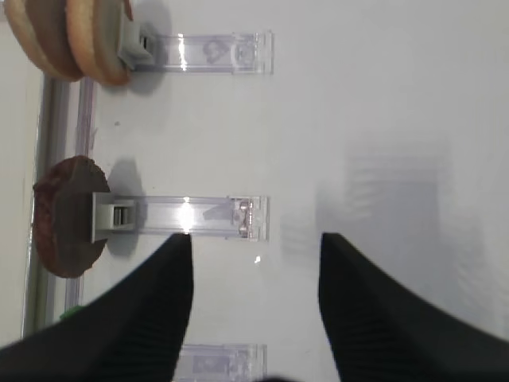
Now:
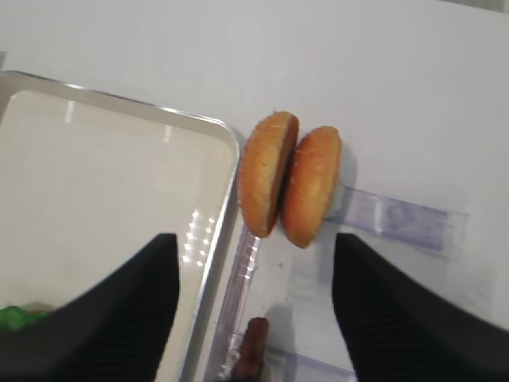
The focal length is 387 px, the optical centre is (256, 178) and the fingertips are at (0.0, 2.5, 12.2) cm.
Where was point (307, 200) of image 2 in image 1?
[74, 18]
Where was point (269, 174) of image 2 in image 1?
out of view
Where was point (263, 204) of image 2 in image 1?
[25, 26]
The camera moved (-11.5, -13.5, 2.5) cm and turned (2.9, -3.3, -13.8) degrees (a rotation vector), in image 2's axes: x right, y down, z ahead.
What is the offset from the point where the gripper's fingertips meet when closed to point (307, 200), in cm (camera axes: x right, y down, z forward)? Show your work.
Match in image 1: (74, 18)
Lens distortion: small
Without the rotation = (74, 18) rotated by (-2.9, 3.3, 13.8) degrees = (143, 9)
Shift in y = 9 - 200 = -191 px
Pixels from centre = 9 - 178 = -169 px
Depth = (focal length * move down - pixels from centre * move ahead) / shift = (387 * (-13.5) - (-169) * 2.5) / (-191) = (-5224.5 - (-422.5)) / (-191) = -4802 / (-191) = 25.1 cm
Right of the camera = (x - centre x) * depth / focal length = (307 - 256) * 25.1 / 387 = 3.3 cm
Down from the camera = (y - centre y) * depth / focal length = (200 - 178) * 25.1 / 387 = 1.4 cm
Offset = (right, down, depth) - fingertips = (3.3, 1.4, 25.1) - (0.0, 2.5, 12.2) = (3.3, -1.1, 12.9) cm
If I closed now, would that point be between the fingertips? no
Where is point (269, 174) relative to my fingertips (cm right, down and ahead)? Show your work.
Match in image 1: out of view, so can't triangulate
Estimated depth ≈ 24.1 cm
Right of the camera = (x - centre x) * depth / focal length = (269 - 256) * 24.1 / 387 = 0.8 cm
Down from the camera = (y - centre y) * depth / focal length = (174 - 178) * 24.1 / 387 = -0.2 cm
Offset = (right, down, depth) - fingertips = (0.8, -0.2, 24.1) - (0.0, 2.5, 12.2) = (0.8, -2.7, 11.9) cm
If I closed now, would that point be between the fingertips? no
